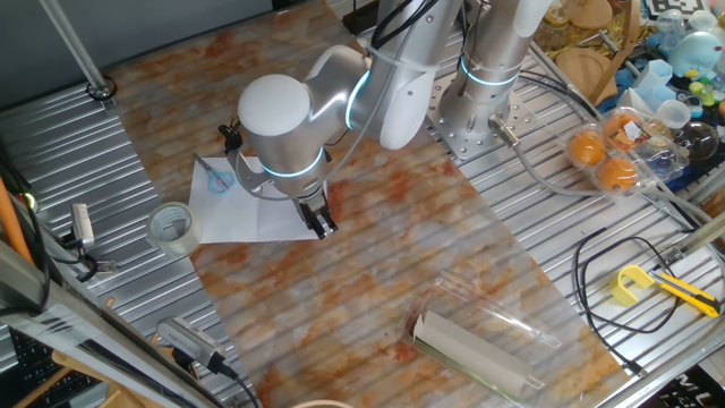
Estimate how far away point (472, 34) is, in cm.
102.6
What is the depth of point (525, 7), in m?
0.886
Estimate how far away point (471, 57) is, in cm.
105.6
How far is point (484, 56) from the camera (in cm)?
102.7
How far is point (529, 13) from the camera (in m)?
0.900
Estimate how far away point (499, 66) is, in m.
1.036
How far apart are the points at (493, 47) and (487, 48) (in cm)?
1.2
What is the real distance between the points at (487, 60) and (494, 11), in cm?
10.7
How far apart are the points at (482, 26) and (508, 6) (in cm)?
8.9
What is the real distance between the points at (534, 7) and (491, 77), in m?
0.195
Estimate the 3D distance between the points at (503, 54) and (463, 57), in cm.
10.4
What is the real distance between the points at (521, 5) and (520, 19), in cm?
3.8
